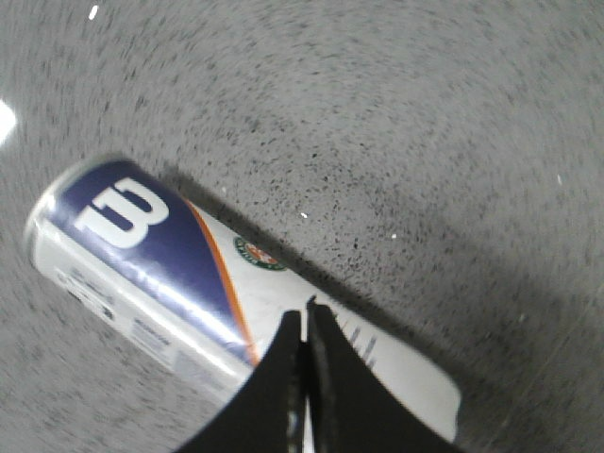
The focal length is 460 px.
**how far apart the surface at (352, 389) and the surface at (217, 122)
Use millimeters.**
239 mm

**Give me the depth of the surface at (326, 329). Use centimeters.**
9.9 cm

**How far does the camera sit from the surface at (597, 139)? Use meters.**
0.269 m

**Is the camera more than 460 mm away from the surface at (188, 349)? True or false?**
False

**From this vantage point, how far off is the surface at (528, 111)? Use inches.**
10.8 in

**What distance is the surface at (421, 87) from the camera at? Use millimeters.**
284 mm

